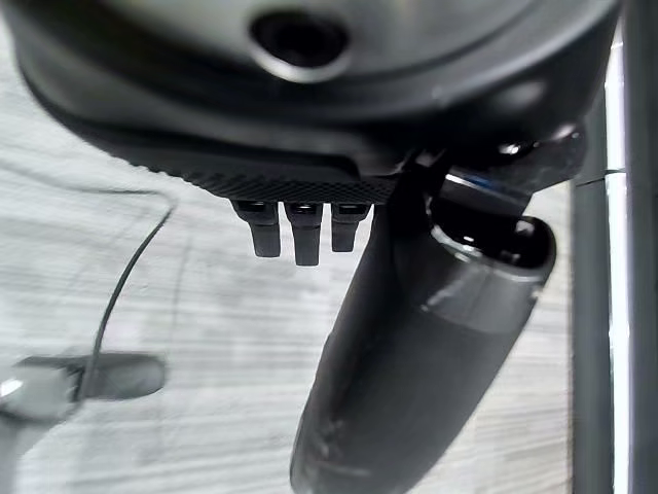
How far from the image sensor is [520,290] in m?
0.063

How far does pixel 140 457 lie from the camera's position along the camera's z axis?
50.8 centimetres

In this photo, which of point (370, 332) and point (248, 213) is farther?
point (248, 213)

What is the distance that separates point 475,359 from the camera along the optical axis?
0.232 feet

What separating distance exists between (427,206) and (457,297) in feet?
0.066

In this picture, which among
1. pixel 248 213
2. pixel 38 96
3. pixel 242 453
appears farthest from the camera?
pixel 242 453

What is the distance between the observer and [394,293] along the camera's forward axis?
7.2 cm

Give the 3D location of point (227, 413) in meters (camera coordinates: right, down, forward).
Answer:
(-0.212, 0.279, 0.565)

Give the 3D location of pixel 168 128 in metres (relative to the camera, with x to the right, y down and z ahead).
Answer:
(-0.031, -0.023, 0.054)

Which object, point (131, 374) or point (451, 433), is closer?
point (451, 433)

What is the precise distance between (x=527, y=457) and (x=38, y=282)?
1.415 metres

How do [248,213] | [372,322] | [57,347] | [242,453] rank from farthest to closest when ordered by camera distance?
1. [242,453]
2. [57,347]
3. [248,213]
4. [372,322]

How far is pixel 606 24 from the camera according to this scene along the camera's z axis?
43 millimetres

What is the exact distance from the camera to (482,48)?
4.4 cm

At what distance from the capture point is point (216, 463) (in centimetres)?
55.5

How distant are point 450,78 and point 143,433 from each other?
2.162 ft

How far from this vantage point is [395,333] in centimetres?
7.3

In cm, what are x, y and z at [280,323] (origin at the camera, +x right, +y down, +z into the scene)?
(-12.7, 12.7, 61.3)

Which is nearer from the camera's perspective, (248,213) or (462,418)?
(462,418)

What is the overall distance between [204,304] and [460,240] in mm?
573

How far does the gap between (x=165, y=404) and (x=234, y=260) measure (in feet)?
0.880

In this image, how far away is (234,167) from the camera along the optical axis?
66mm
